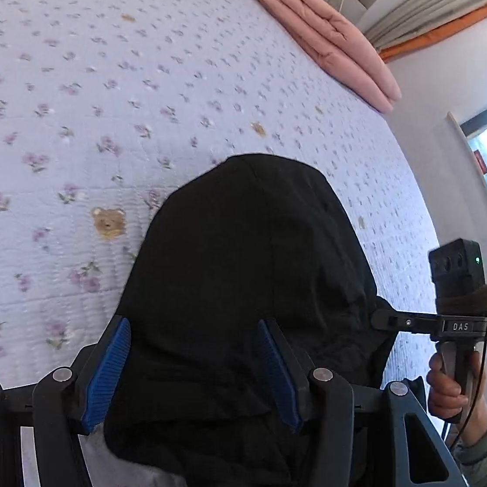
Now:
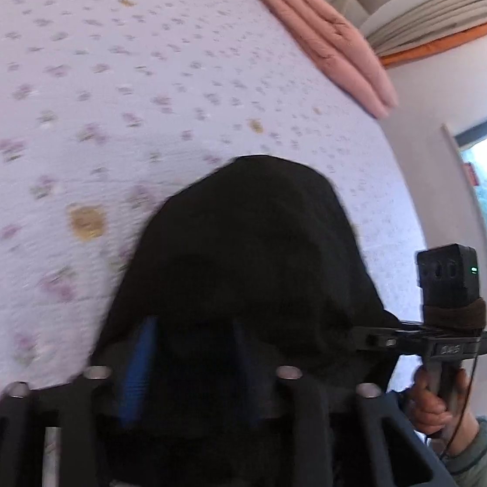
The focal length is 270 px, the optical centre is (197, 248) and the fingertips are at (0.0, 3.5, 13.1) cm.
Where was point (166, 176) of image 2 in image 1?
[176, 180]
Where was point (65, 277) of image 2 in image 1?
[91, 271]
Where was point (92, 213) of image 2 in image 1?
[113, 215]
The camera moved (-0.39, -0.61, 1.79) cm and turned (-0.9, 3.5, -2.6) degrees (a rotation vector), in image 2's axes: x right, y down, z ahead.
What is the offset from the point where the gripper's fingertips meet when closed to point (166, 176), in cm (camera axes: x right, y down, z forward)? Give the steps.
Match in image 1: (176, 180)
Lens distortion: small
Corrected for the turn = (176, 180) rotated by (0.9, -3.5, 2.6) degrees = (162, 174)
Parallax in x = 162 - 166 = -4 px, too small to triangulate
Estimated depth ~ 16.6 cm
Right of the camera ~ -1.9 cm
Down from the camera ~ -4.6 cm
From the fingertips = (right, down, depth) - fingertips = (-1.9, -4.6, 16.6) - (0.0, 3.5, 13.1) = (-1.9, -8.1, 3.5) cm
Would the fingertips close on that exact spot? no
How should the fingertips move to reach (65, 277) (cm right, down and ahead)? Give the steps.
Match in image 1: (91, 271)
Lens distortion: too large to triangulate
Estimated depth ~ 11.6 cm
Right of the camera ~ -6.2 cm
Down from the camera ~ 1.4 cm
From the fingertips = (right, down, depth) - fingertips = (-6.2, 1.4, 11.6) - (0.0, 3.5, 13.1) = (-6.2, -2.1, -1.5) cm
Would the fingertips close on that exact spot? no
